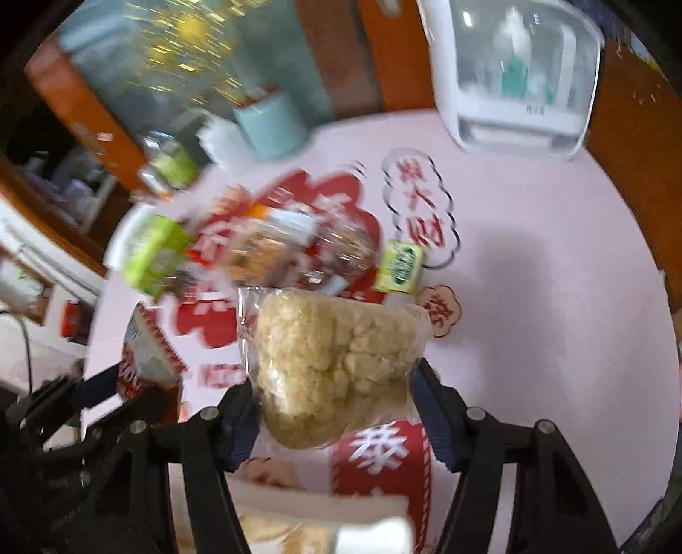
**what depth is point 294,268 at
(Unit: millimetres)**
Approx. 322mm

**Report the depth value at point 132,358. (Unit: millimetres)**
Approx. 111mm

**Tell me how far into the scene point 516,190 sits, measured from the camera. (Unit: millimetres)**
Approx. 289mm

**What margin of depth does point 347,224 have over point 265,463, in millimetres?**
Approx. 83mm

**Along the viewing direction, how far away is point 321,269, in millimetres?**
Approx. 297mm

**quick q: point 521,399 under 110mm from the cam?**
No

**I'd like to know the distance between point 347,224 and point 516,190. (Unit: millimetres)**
Approx. 251mm

